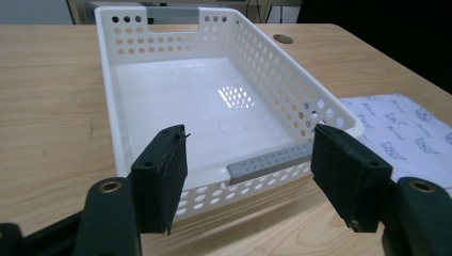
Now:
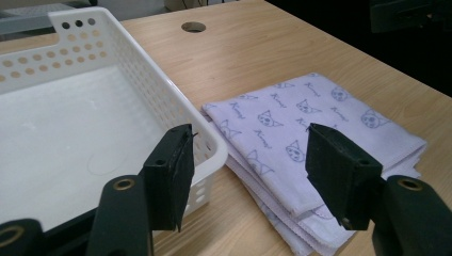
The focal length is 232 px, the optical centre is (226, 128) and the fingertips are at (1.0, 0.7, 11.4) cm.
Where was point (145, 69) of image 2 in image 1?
[273, 62]
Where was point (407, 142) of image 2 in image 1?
out of view
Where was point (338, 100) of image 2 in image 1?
[422, 119]
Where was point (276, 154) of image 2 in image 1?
[375, 147]
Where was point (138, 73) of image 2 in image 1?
[256, 64]
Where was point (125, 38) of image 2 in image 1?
[258, 36]
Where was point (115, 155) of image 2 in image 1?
[239, 122]
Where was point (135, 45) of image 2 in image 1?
[271, 42]
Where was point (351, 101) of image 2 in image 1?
[436, 122]
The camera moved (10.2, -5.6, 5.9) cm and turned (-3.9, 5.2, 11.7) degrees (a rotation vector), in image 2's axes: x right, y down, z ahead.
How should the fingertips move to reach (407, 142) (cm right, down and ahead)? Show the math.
Same point in image 1: out of view, so can't triangulate
Depth by eye ≈ 25.3 cm
Right of the camera ≈ 20.0 cm
Down from the camera ≈ 1.6 cm
From the fingertips = (right, down, depth) − fingertips = (20.0, 1.6, 25.3) − (1.0, 0.7, 11.4) = (19.0, 0.9, 13.9) cm
Between the fingers? no
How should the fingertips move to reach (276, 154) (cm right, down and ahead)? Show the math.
Same point in image 1: (375, 147)
Lens distortion: small
With the camera's turn undone = (375, 147) rotated by (3.9, -5.2, -11.7) degrees = (346, 104)
Disparity in x = 346 − 276 = 70 px
Pixels from centre = 346 − 226 = 120 px
Depth = (focal length × move right − pixels from centre × move ahead) / disparity = (232 × 10.2 − 120 × 5.9) / 70 = (2366.4 − 708) / 70 = 1658.4 / 70 = 23.7 cm
Right of the camera = (x − centre x) × depth / focal length = (276 − 226) × 23.7 / 232 = 5.1 cm
Down from the camera = (y − centre y) × depth / focal length = (154 − 128) × 23.7 / 232 = 2.7 cm
From the fingertips = (right, down, depth) − fingertips = (5.1, 2.7, 23.7) − (1.0, 0.7, 11.4) = (4.1, 2.0, 12.3) cm
Between the fingers? no
